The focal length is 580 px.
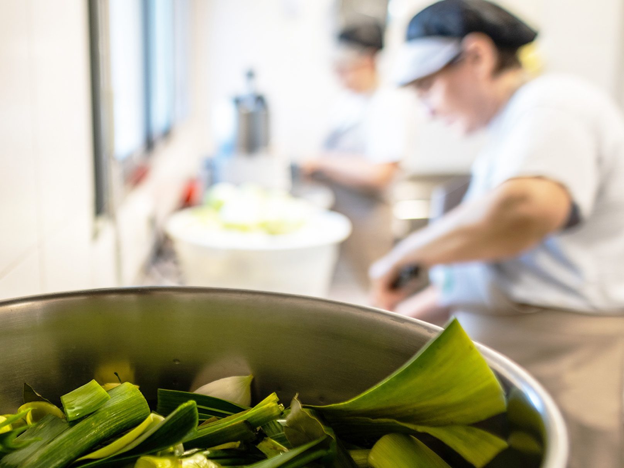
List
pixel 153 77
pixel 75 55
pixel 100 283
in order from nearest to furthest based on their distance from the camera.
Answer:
pixel 75 55, pixel 100 283, pixel 153 77

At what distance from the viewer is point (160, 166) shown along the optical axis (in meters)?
1.96

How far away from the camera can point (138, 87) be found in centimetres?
208

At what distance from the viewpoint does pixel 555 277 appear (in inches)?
42.8

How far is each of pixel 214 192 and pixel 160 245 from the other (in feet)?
1.34

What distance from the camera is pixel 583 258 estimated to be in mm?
1094

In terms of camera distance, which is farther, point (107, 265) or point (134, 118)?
point (134, 118)

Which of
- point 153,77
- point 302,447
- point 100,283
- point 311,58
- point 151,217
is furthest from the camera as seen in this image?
point 311,58

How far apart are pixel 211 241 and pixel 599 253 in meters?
0.76

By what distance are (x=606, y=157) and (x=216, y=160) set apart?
1148 mm

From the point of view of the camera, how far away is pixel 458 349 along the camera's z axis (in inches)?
10.9

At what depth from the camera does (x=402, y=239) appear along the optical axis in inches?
130

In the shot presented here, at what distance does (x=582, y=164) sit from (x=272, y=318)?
2.65ft

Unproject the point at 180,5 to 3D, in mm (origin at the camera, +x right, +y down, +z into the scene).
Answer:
(-676, -1177, 3018)

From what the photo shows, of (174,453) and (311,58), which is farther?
(311,58)

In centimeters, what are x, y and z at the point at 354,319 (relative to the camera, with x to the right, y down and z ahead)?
(3, 5, 36)

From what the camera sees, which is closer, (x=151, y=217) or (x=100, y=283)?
(x=100, y=283)

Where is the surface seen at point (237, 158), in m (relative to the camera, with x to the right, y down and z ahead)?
(-0.22, -0.22, 1.74)

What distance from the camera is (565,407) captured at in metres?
1.09

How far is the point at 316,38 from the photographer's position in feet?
11.7

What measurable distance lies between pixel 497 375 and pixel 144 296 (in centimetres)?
22

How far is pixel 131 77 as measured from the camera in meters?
1.99

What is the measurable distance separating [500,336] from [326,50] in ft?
9.15
